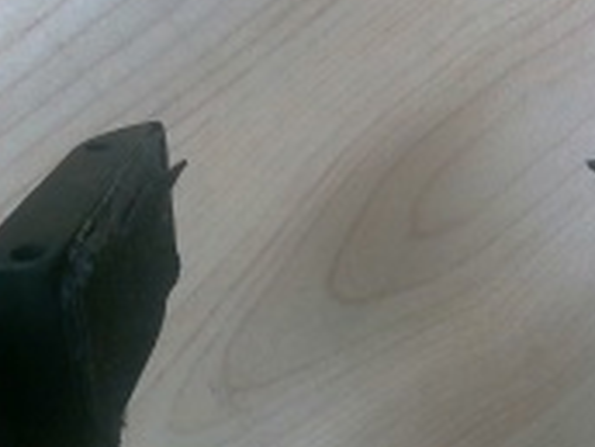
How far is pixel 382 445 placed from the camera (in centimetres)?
16.2

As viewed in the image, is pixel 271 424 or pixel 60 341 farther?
pixel 271 424

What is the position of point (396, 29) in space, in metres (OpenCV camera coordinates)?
(0.020, -0.039, 0.151)

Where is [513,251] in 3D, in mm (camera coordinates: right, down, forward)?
(45, 6, 154)

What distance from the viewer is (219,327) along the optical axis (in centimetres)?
16.2

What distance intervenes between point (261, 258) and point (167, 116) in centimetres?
3.5

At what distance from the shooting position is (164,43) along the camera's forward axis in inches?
6.13

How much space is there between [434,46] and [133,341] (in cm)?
9.0

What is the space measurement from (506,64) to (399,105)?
2.3 centimetres

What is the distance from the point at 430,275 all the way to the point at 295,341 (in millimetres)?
32

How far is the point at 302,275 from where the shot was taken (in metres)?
0.159

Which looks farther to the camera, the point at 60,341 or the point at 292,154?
the point at 292,154

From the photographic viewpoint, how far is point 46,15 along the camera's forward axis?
15.7 centimetres

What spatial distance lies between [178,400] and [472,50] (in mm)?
96

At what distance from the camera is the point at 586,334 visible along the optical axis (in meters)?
0.154

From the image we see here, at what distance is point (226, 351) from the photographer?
0.534 ft

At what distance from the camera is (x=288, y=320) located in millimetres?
160

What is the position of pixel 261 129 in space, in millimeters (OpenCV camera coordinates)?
(-7, -19, 156)

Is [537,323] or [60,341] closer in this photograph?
[60,341]

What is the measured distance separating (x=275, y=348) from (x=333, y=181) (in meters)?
0.038

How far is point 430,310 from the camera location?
15.7cm
